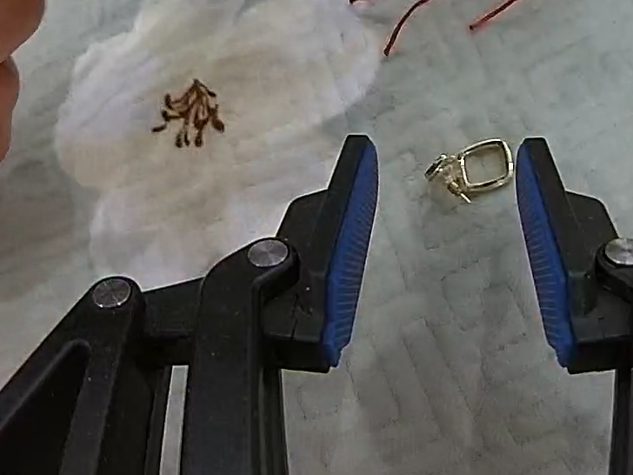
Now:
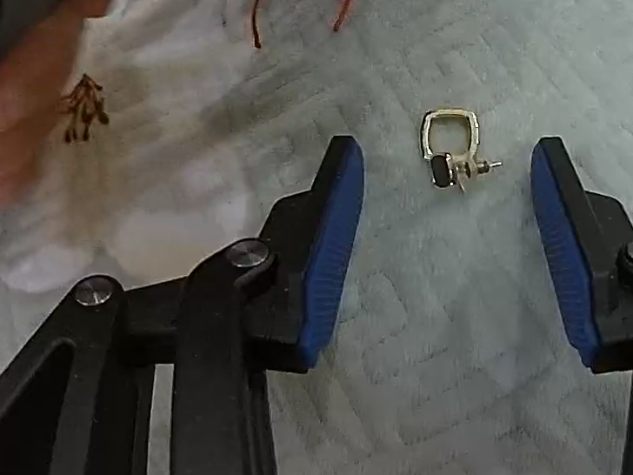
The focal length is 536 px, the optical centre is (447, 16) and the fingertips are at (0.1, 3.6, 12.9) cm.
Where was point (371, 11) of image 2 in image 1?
[492, 31]
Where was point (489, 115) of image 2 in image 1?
[602, 138]
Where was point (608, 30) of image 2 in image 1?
out of view
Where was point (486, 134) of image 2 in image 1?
[602, 156]
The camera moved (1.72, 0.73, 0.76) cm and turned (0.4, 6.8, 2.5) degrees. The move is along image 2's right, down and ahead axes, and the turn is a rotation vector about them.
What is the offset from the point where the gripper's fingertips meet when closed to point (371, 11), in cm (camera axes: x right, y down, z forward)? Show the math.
Same point in image 1: (492, 31)
Lens distortion: small
Without the rotation = (492, 31) rotated by (-0.4, -6.8, -2.5) degrees = (429, 34)
Parallax in x = 429 - 371 = 58 px
Pixels from centre = 429 - 447 = -18 px
Depth = (focal length · move right - pixels from centre · move ahead) / parallax = (536 · 1.72 - (-18) · 0.76) / 58 = (921.92 - (-13.68)) / 58 = 935.6 / 58 = 16.1 cm
Right of the camera = (x - centre x) · depth / focal length = (371 - 447) · 16.1 / 536 = -2.3 cm
Down from the camera = (y - centre y) · depth / focal length = (11 - 16) · 16.1 / 536 = -0.2 cm
Offset = (right, down, depth) - fingertips = (-2.3, -0.2, 16.1) - (0.1, 3.6, 12.9) = (-2.4, -3.8, 3.2) cm
Is that point where the fingertips would close? no
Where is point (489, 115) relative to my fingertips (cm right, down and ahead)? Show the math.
Same point in image 1: (602, 138)
Lens distortion: too large to triangulate
Estimated depth ≈ 13.5 cm
Right of the camera = (x - centre x) · depth / focal length = (489 - 447) · 13.5 / 536 = 1.1 cm
Down from the camera = (y - centre y) · depth / focal length = (115 - 16) · 13.5 / 536 = 2.5 cm
Offset = (right, down, depth) - fingertips = (1.1, 2.5, 13.5) - (0.1, 3.6, 12.9) = (1.0, -1.1, 0.6) cm
Is that point where the fingertips would close? maybe
